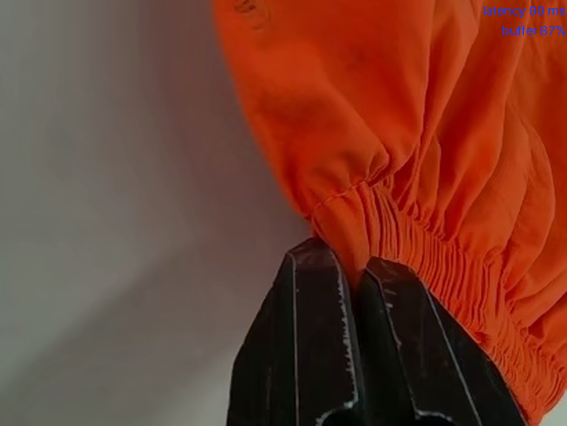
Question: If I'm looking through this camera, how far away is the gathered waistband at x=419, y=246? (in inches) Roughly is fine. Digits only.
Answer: 5

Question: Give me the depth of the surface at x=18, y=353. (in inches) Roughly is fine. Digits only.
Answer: 4

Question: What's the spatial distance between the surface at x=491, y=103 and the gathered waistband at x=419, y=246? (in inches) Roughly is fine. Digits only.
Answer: 2

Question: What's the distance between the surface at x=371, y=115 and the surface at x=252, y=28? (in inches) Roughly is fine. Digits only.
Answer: 1

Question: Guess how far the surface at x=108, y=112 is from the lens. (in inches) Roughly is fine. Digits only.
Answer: 4

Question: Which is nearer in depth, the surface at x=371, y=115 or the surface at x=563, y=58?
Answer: surface at x=371, y=115

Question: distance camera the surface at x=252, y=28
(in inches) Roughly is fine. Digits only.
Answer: 4

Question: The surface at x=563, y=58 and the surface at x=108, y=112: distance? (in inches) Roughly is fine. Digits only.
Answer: 7

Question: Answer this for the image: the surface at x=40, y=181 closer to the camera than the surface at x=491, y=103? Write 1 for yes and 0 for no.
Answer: 1

